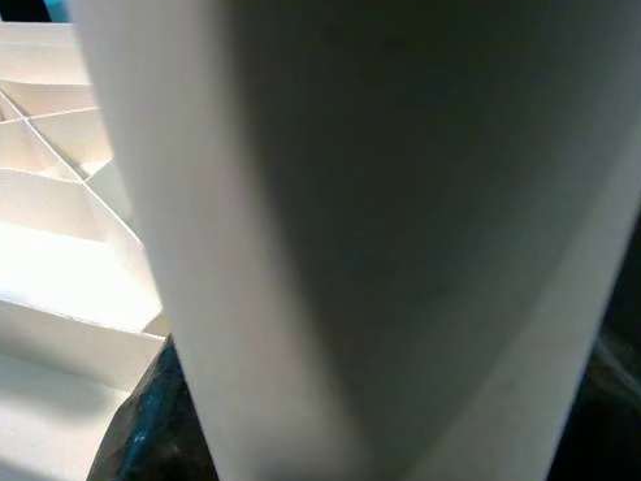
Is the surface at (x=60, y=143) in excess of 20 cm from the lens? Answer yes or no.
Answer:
yes
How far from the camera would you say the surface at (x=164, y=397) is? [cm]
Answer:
6 cm
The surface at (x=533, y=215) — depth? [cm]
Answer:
5 cm
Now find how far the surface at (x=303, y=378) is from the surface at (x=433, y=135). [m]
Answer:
0.03 m
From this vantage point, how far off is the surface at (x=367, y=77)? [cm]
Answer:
4 cm
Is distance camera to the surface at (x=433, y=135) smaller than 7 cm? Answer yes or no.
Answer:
yes
